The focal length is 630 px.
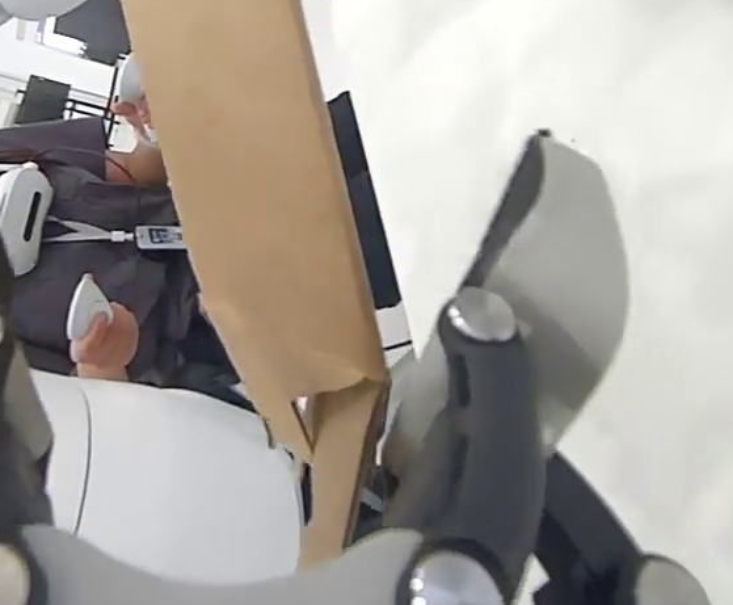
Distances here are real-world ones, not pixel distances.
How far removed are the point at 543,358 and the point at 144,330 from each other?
872 millimetres

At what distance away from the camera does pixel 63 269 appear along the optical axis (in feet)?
2.765

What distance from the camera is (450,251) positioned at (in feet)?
1.441

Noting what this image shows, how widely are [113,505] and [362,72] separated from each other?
42.6 cm

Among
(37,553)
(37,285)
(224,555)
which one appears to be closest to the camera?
(37,553)

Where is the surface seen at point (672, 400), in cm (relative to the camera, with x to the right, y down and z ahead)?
(12.2, 3.9, 29.1)

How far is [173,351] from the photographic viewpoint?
0.905 meters

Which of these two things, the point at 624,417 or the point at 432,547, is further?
the point at 624,417

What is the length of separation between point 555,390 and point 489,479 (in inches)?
0.62

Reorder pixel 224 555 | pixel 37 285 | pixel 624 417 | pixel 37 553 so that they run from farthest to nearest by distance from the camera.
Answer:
pixel 37 285 > pixel 224 555 > pixel 624 417 > pixel 37 553

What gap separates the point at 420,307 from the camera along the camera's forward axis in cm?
46.7

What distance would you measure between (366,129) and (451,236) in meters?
0.186

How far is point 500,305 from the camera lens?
8.3 centimetres

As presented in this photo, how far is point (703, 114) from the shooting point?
27.8 cm

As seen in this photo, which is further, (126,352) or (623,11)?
(126,352)

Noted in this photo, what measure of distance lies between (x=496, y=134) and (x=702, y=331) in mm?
176

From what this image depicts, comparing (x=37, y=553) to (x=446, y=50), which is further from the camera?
(x=446, y=50)

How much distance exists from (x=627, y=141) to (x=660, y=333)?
0.297 feet

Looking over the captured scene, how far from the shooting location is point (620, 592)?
0.080 metres

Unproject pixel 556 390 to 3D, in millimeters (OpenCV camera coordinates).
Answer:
(22, 10, 83)

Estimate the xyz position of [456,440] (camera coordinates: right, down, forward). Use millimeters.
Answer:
(9, 15, 76)

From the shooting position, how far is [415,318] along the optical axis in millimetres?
473

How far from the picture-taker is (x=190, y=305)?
0.901 metres
